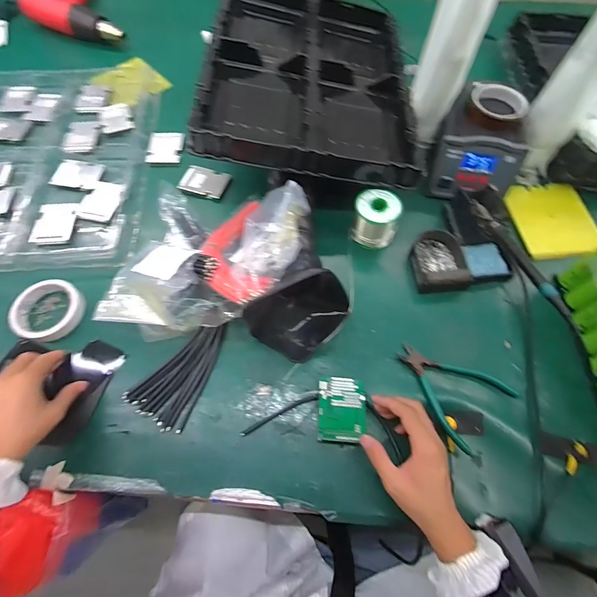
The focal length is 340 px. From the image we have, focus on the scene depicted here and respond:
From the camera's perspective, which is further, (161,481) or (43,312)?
(43,312)

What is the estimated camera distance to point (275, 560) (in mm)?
516

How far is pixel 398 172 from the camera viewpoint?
0.504 meters

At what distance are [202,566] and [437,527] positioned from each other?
1.096ft

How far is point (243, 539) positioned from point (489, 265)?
21.72 inches

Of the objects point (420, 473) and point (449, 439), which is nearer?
point (420, 473)

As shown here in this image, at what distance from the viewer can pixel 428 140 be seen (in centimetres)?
59.6

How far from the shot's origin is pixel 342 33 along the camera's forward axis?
71.4 cm

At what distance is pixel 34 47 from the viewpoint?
2.700ft

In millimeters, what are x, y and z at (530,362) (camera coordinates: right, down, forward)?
(322, 88, 476)

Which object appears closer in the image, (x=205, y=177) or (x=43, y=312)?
(x=43, y=312)

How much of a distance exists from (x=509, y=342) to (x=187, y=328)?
459 millimetres

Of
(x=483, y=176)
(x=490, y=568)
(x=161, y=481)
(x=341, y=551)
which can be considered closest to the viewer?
(x=490, y=568)

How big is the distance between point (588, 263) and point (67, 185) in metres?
0.856

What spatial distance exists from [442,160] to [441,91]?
0.100 meters

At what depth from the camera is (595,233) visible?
57.9 centimetres

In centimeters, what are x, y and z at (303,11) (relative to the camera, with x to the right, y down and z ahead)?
(0.9, -57.0, 67.1)

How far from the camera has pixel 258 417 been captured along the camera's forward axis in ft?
1.494

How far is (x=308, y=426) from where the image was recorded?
44.8 centimetres

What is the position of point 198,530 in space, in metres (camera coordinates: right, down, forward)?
(-0.146, 0.338, 0.504)

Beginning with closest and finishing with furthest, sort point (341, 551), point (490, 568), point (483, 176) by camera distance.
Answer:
1. point (490, 568)
2. point (341, 551)
3. point (483, 176)

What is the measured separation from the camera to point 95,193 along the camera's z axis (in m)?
0.610

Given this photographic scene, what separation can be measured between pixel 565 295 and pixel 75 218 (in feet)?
2.623
